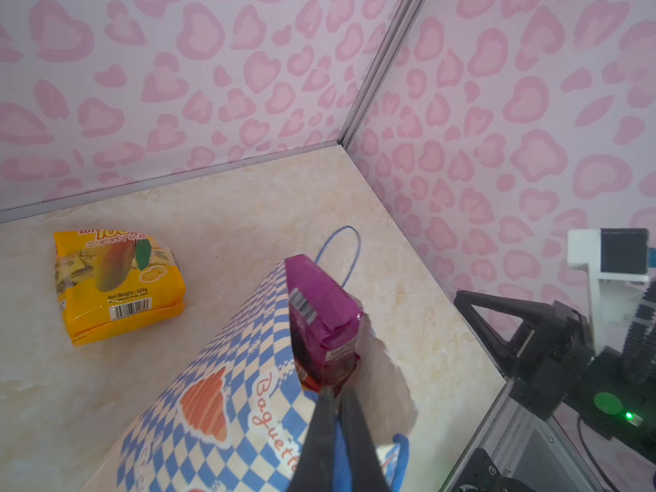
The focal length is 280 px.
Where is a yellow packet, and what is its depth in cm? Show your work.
Position in the image: (120, 285)
Opposite edges: (104, 229), (131, 330)
Size in pixels = sqrt((131 - 104)^2 + (330 - 229)^2) = 105 px
Real size ≈ 14.4 cm
Depth = focal length * real size / size in pixels = 280 * 14.4 / 105 = 38.4 cm
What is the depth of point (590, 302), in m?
0.215
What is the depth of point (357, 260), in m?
0.633
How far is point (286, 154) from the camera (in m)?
0.710
